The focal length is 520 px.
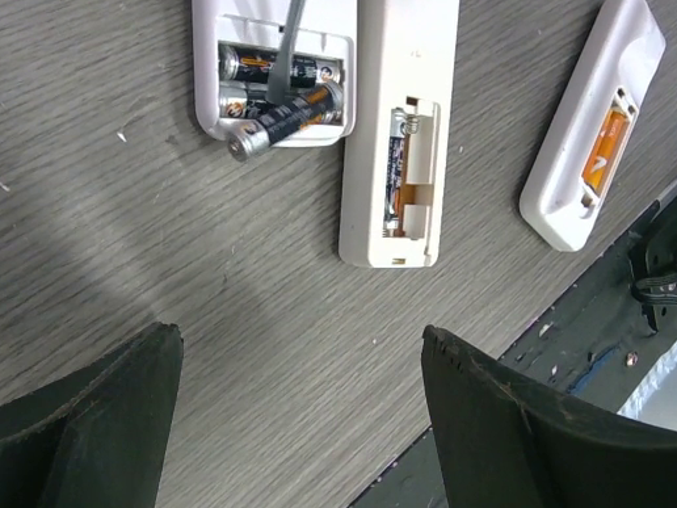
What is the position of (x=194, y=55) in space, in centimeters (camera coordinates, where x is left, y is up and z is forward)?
(4.2, 5.7, 14.9)

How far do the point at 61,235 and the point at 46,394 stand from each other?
0.067 metres

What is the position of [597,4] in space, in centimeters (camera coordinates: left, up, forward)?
(-13.4, 13.0, 27.8)

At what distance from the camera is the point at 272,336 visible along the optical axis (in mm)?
186

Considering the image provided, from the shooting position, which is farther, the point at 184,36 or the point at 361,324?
the point at 361,324

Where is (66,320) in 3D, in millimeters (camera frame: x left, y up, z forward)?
(79, -19, 145)

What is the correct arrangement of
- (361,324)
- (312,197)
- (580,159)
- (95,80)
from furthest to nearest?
(580,159), (361,324), (312,197), (95,80)

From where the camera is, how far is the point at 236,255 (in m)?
0.174

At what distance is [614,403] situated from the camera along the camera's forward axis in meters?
0.335

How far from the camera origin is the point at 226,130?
0.153 metres

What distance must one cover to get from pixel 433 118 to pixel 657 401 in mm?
310

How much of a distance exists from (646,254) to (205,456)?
288 millimetres

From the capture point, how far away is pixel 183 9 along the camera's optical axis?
0.155 m

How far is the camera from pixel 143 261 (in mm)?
156

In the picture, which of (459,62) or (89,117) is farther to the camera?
(459,62)

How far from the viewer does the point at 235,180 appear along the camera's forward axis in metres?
0.171

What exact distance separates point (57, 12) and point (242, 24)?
0.050 m

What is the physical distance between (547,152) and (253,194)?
0.505ft

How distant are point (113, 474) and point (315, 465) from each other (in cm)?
12.4

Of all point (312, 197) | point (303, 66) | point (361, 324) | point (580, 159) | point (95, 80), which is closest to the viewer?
point (95, 80)

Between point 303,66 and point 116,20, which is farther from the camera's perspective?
point 303,66

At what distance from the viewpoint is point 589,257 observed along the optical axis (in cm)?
30.4

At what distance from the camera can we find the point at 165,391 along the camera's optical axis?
12.9cm
